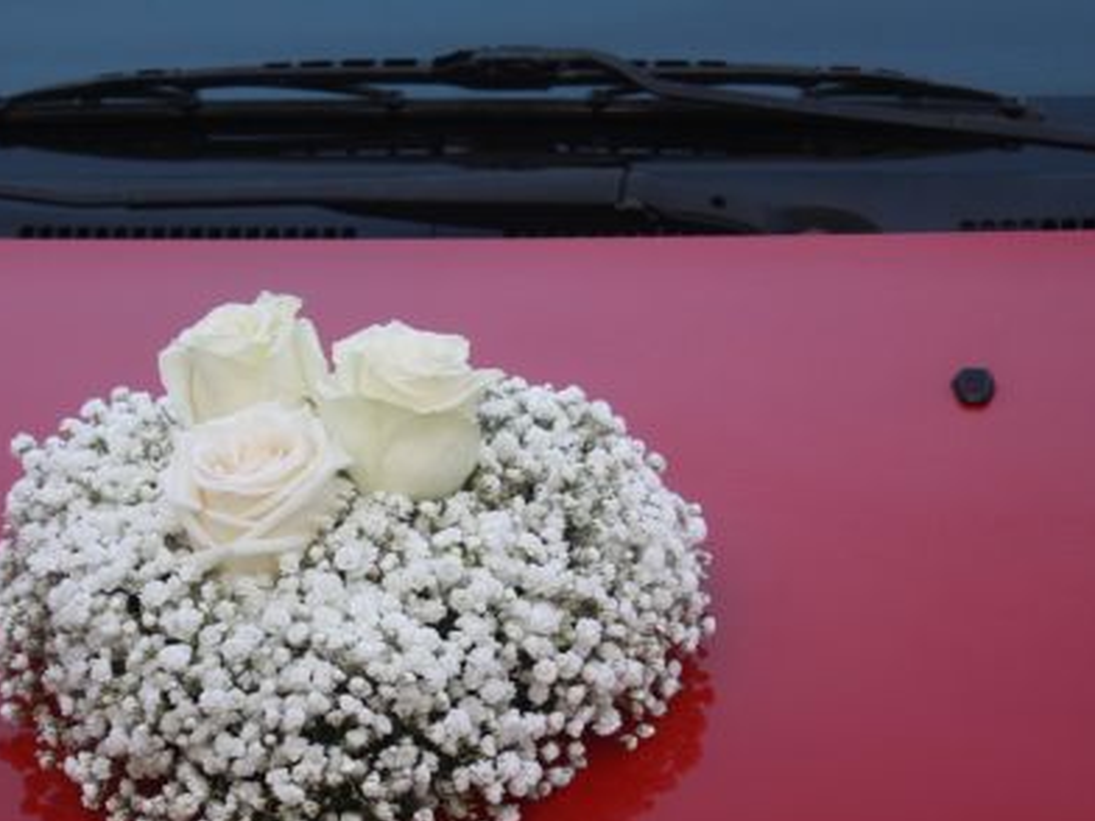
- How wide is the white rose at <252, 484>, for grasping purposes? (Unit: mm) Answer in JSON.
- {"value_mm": 69}
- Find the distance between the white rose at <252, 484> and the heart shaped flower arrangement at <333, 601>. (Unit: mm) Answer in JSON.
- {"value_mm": 58}
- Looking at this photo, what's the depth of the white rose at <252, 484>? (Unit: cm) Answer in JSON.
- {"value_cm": 116.7}
